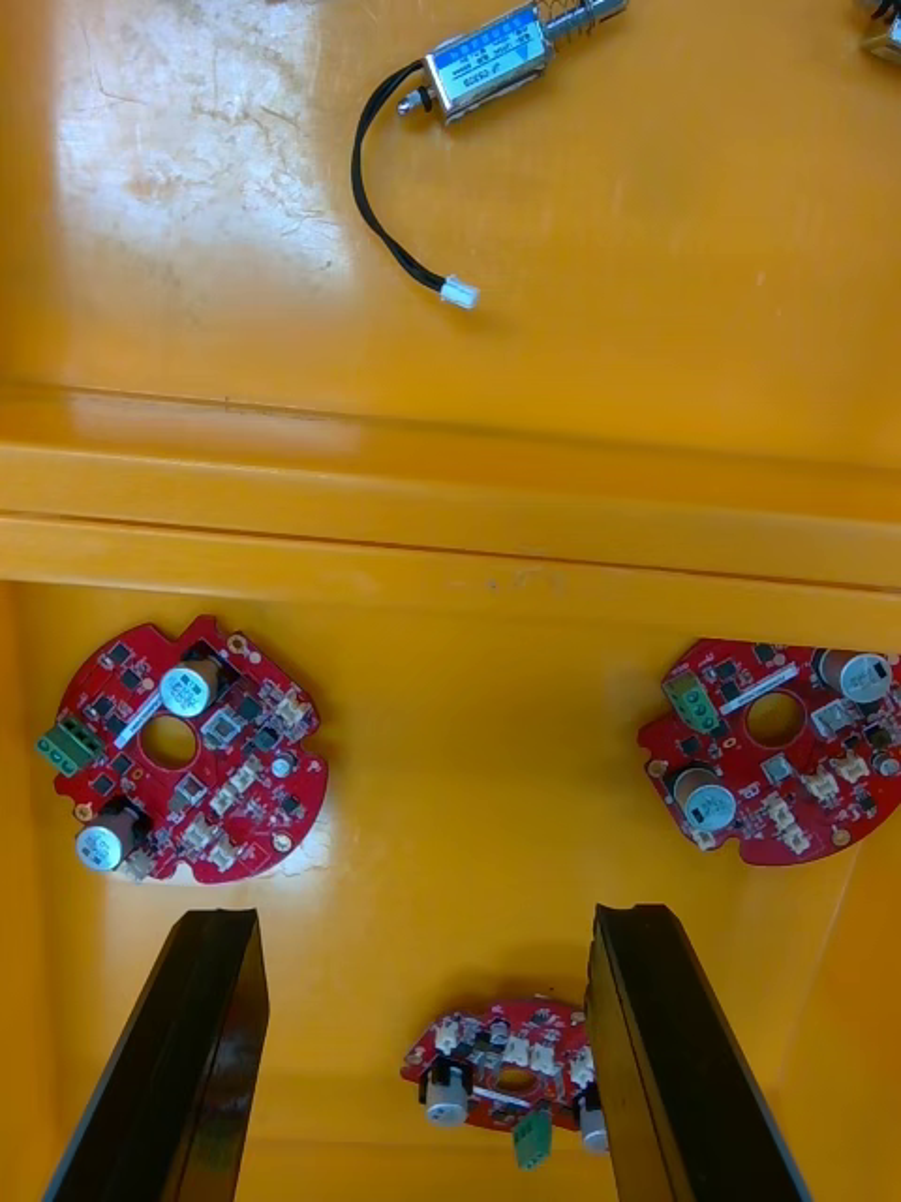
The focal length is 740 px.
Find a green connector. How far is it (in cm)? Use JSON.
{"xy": [686, 695], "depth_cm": 24.1}
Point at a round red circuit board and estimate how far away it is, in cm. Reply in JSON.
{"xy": [515, 1058], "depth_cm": 27.5}
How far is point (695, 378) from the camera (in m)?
0.22
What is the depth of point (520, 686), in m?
0.25
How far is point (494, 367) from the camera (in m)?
0.21
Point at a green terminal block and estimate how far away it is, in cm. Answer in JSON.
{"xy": [66, 744], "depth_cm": 23.2}
